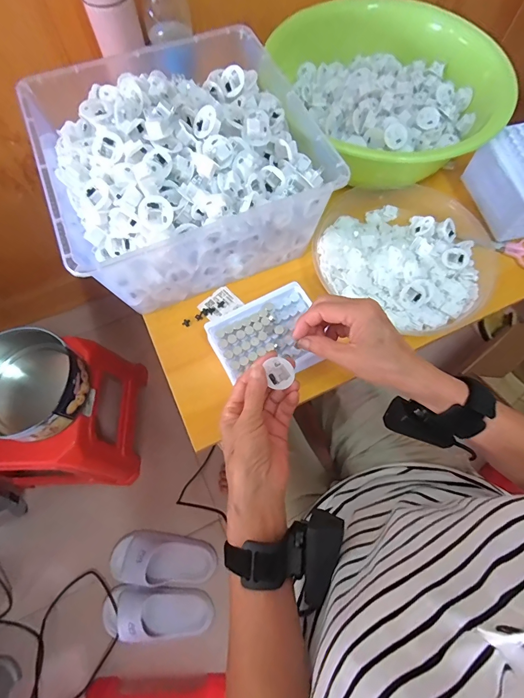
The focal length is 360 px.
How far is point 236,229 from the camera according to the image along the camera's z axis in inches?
15.05

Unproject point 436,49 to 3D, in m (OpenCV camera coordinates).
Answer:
(0.273, -0.469, 0.562)

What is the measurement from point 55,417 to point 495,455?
24.61 inches

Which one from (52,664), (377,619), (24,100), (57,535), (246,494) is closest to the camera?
(377,619)

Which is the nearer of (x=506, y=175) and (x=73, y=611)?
(x=506, y=175)

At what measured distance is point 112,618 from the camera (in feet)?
2.464

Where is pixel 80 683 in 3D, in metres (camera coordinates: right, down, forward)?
(-0.382, 0.705, 0.756)

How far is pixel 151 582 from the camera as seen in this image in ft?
2.505

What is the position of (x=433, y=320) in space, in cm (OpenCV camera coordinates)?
(22.0, -3.7, 46.1)

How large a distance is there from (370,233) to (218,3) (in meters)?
0.447

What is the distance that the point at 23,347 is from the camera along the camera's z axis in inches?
25.69

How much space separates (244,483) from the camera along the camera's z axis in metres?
0.297

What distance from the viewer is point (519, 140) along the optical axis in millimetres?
474

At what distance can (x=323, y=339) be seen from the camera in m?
0.342

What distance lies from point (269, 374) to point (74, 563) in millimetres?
886

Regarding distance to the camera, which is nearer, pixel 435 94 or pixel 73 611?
pixel 435 94

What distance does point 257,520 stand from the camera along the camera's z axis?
0.962 ft

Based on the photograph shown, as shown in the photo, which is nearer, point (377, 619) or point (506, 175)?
point (377, 619)

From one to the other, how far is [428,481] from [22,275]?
3.109 feet

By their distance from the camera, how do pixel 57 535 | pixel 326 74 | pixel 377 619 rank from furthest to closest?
pixel 57 535 → pixel 326 74 → pixel 377 619

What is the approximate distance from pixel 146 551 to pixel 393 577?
69.7 centimetres

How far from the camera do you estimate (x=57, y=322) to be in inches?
38.34

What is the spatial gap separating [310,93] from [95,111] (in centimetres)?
33.0
